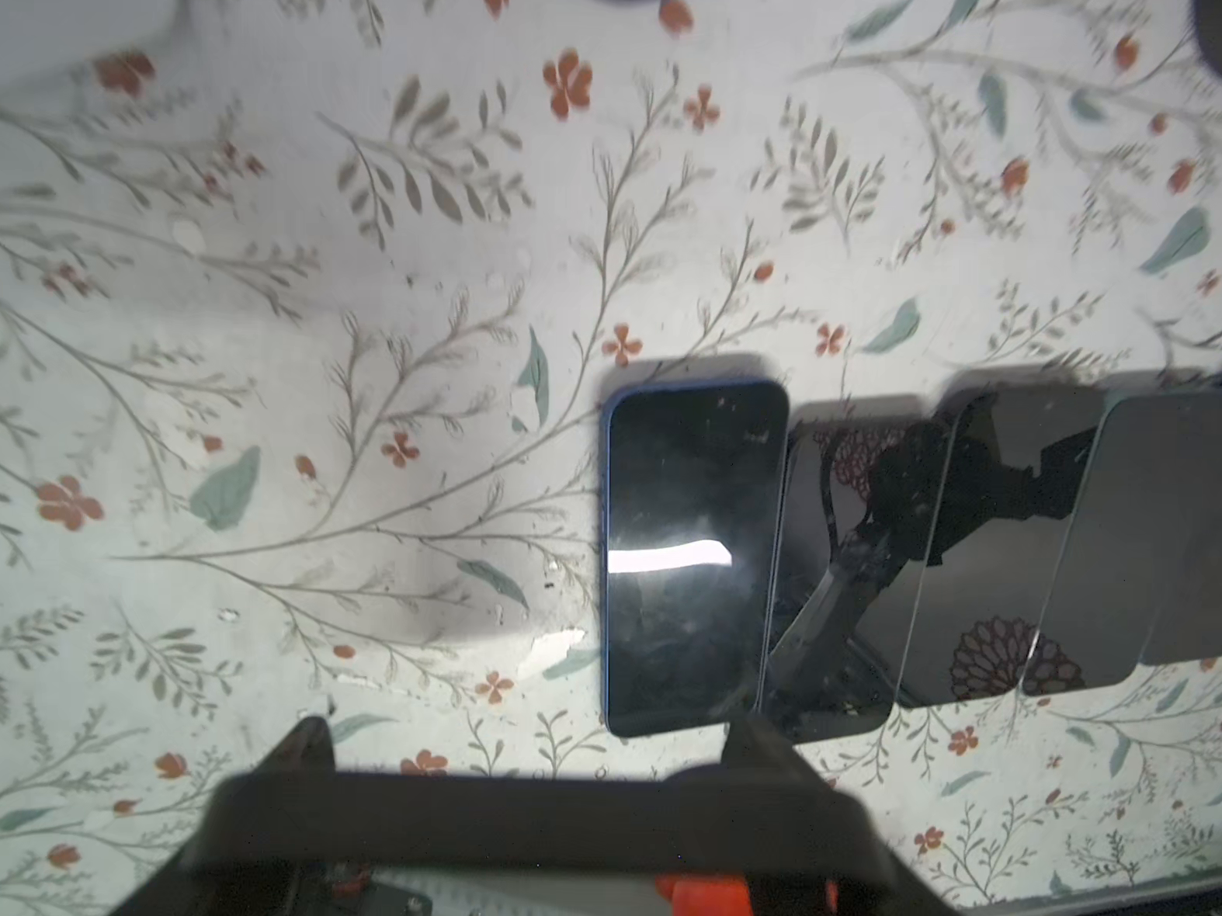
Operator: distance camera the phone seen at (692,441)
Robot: The phone seen at (692,441) sits about 188 millimeters away.
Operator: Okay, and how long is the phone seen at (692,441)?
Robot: Roughly 145 millimeters.
